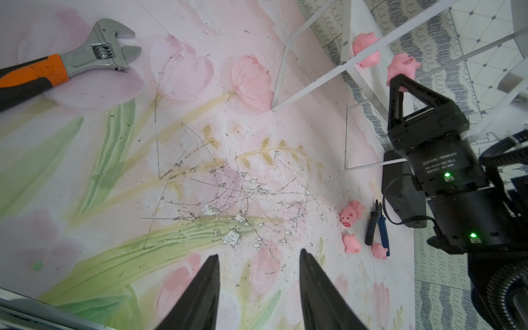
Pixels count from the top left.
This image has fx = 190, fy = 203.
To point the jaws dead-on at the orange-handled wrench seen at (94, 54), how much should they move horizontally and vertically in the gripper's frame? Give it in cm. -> Move the gripper 18.5 centimeters left and 9.4 centimeters up.
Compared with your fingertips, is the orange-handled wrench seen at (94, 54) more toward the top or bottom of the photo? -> The orange-handled wrench seen at (94, 54) is nearer the top of the photo than the fingertips.
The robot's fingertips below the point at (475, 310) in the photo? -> No.
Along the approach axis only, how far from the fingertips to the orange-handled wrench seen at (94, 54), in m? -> 0.173 meters along the approach axis.
